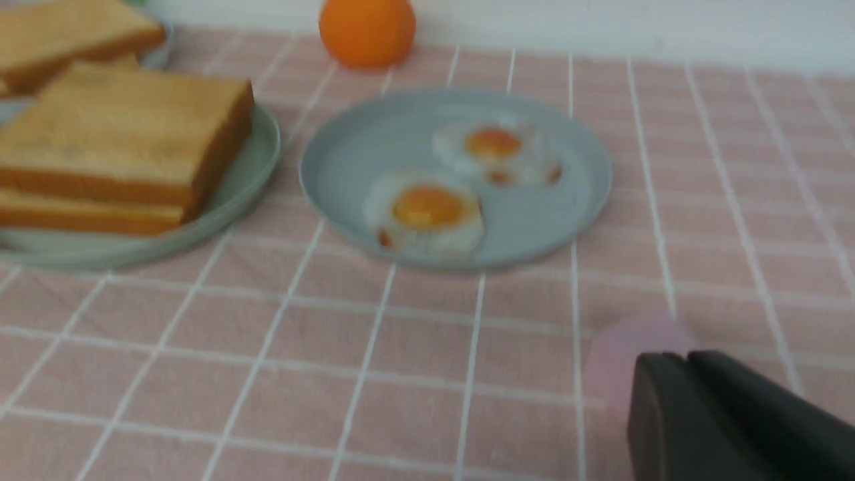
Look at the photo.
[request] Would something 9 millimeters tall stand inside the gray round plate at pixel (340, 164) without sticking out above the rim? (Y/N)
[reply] Y
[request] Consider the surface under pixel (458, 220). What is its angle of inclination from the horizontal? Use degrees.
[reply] 22 deg
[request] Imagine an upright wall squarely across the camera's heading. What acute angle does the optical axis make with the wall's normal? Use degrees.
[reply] 41 deg
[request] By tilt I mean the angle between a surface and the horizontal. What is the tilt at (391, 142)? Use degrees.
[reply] 0 deg
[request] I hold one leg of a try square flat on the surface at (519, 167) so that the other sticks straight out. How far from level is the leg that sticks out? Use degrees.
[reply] 80 deg
